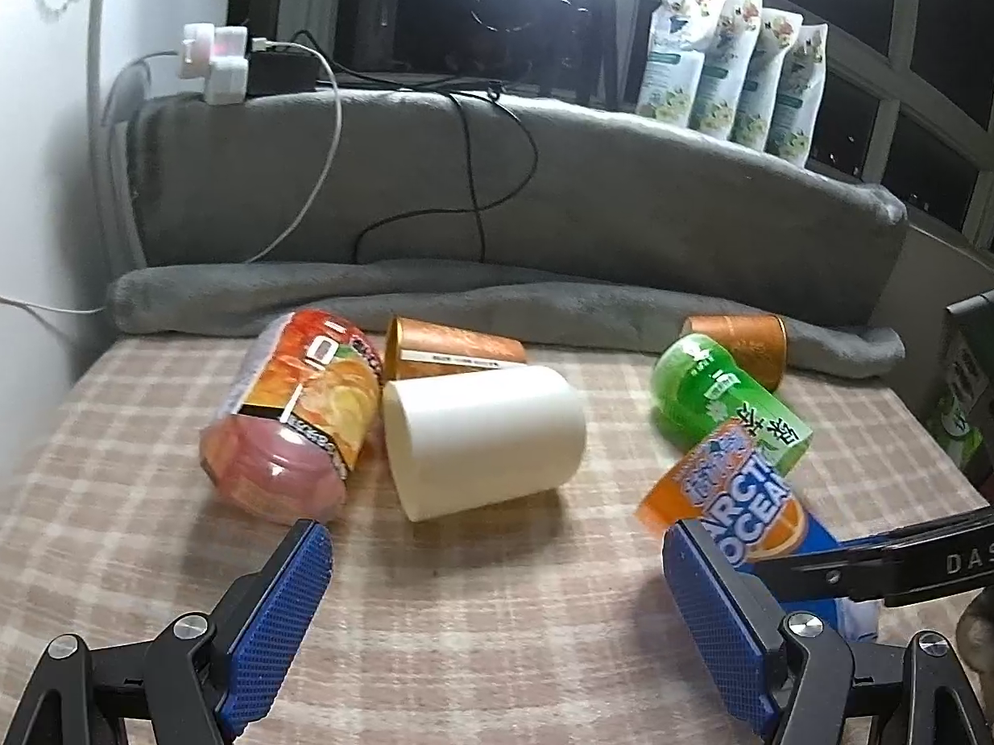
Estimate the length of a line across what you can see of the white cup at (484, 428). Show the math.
True size ≈ 6.5 cm
Endpoints: (473, 372), (499, 501)
Size in the image = √((499 − 473)² + (501 − 372)²) = 132 px
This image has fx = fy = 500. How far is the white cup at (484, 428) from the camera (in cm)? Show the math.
Depth = focal length × true size ÷ size in the image = 500 × 6.5 ÷ 132 = 24.6 cm
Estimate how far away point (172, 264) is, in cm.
38.5
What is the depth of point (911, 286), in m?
0.451
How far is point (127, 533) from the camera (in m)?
0.205
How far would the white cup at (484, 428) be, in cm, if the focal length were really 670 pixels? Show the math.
Depth = focal length × true size ÷ size in the image = 670 × 6.5 ÷ 132 = 33.0 cm
